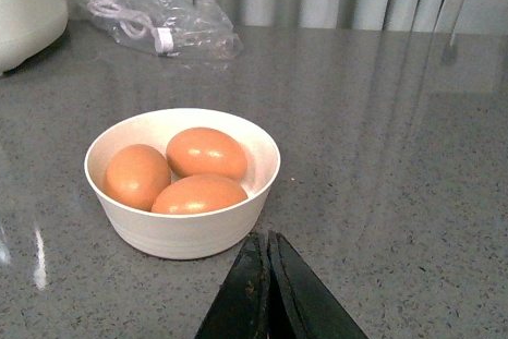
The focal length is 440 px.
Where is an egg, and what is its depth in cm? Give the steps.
Pixel: (205, 192)
Edges: (157, 198), (243, 189)
Apparent size = √((243 − 157)² + (198 − 189)²) = 86 px
Physical size ≈ 4.9 cm
Distance from the camera = focal length × physical size ÷ apparent size = 440 × 4.9 ÷ 86 = 25.1 cm
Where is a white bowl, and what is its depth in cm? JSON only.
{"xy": [195, 235], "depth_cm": 23.1}
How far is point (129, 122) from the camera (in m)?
0.30
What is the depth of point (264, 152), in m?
0.29
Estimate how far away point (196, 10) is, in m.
0.56
